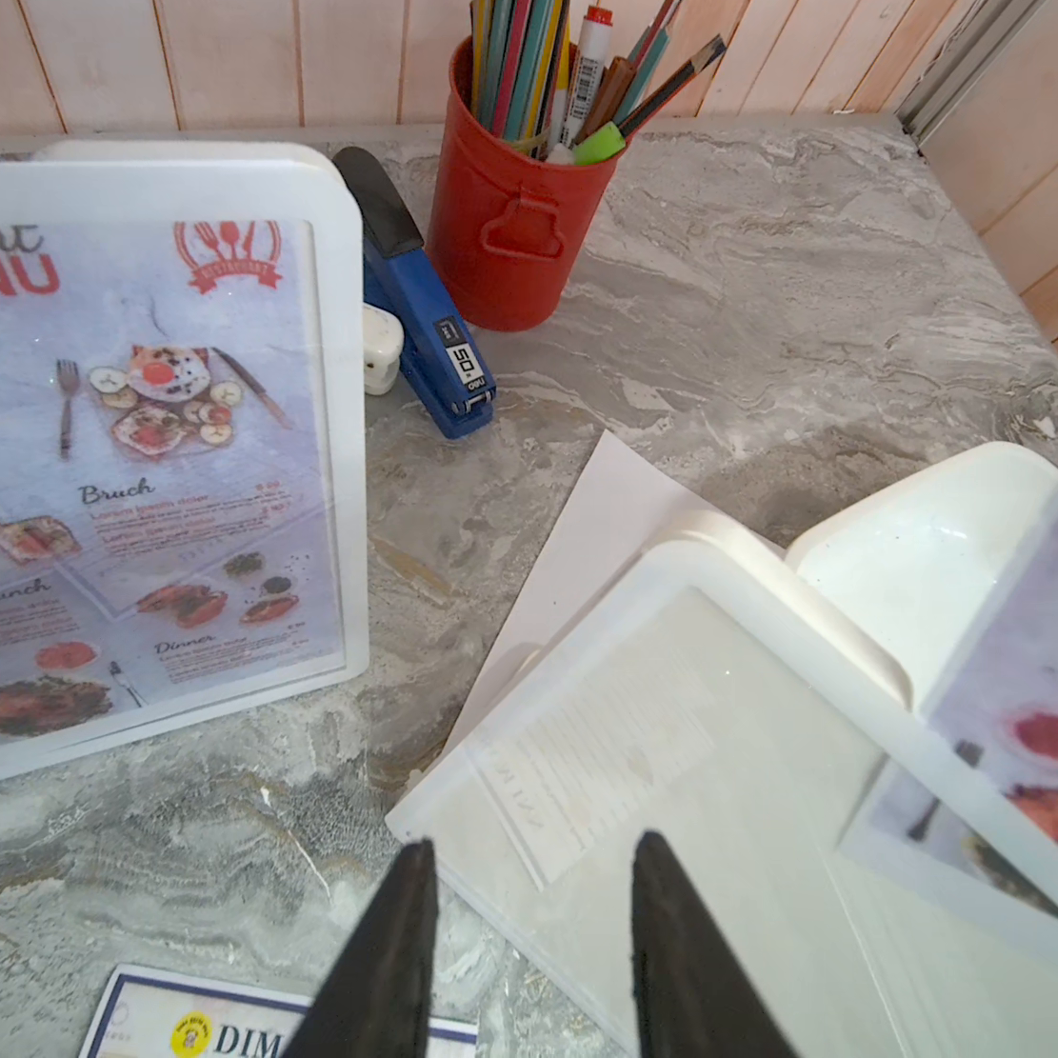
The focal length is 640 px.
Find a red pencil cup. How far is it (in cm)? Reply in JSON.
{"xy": [514, 207], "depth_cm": 30.9}
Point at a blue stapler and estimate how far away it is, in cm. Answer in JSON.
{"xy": [445, 369], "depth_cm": 32.7}
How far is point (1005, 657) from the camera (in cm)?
10.4
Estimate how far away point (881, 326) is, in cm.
49.5
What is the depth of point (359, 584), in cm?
23.8
